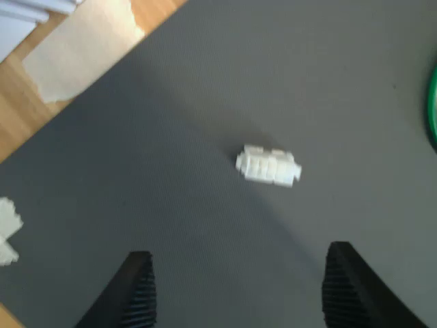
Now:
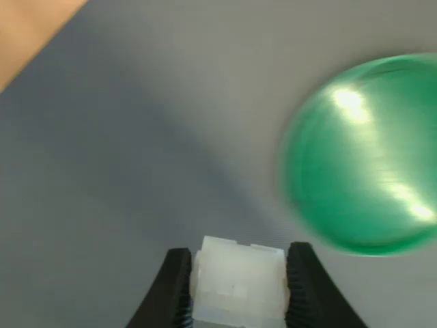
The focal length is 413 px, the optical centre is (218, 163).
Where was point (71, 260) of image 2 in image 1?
[221, 168]
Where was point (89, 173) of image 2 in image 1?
[252, 87]
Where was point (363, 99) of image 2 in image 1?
out of view
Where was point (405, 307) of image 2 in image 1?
out of view
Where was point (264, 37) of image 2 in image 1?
out of view
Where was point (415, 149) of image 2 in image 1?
out of view
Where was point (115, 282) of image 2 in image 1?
[257, 193]
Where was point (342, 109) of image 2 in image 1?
out of view
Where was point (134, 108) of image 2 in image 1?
[304, 28]
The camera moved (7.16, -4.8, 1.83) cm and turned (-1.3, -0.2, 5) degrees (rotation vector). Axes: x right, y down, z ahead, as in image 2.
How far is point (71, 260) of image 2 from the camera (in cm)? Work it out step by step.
In image 1: (221, 168)
Lens distortion: small
With the camera's turn undone = (221, 168) rotated by (1.3, 0.2, -5) degrees = (222, 158)
Parallax in x = 222 - 71 = 151 px
Pixels from centre = 222 - 218 = 4 px
Depth = (focal length * move right - pixels from centre * move ahead) / parallax = (413 * 7.16 - 4 * 1.83) / 151 = (2957.08 - 7.32) / 151 = 2949.76 / 151 = 19.5 cm
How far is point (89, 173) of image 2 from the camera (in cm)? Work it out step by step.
In image 1: (252, 87)
Lens distortion: small
With the camera's turn undone = (252, 87) rotated by (1.3, 0.2, -5) degrees = (246, 75)
Parallax in x = 246 - 89 = 157 px
Pixels from centre = 246 - 218 = 28 px
Depth = (focal length * move right - pixels from centre * move ahead) / parallax = (413 * 7.16 - 28 * 1.83) / 157 = (2957.08 - 51.24) / 157 = 2905.84 / 157 = 18.5 cm
